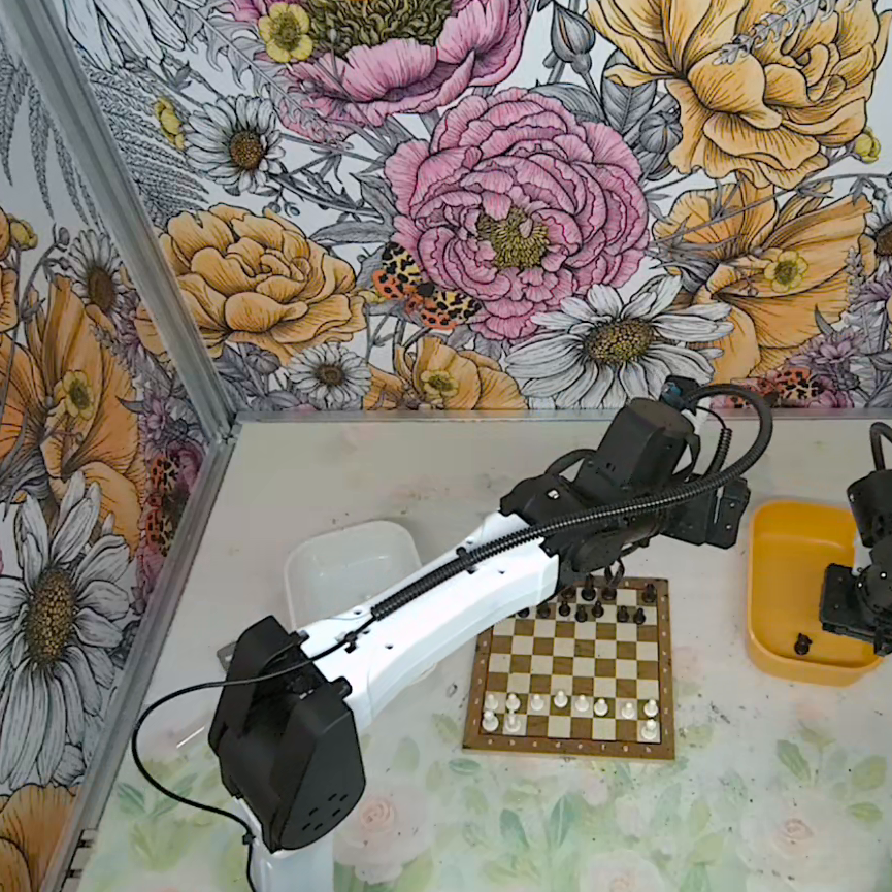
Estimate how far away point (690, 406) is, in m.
0.691
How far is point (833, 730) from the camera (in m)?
0.919
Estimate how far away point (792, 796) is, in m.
0.865
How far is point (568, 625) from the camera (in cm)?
98.6
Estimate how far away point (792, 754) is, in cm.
89.3
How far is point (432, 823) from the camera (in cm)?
84.4
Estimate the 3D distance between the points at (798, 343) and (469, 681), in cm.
70.1
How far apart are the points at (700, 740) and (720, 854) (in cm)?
12.2
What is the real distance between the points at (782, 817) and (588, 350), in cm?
69.5
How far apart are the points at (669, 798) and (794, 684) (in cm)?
21.2
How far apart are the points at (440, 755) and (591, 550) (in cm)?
43.9
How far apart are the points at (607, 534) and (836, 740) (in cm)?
49.7
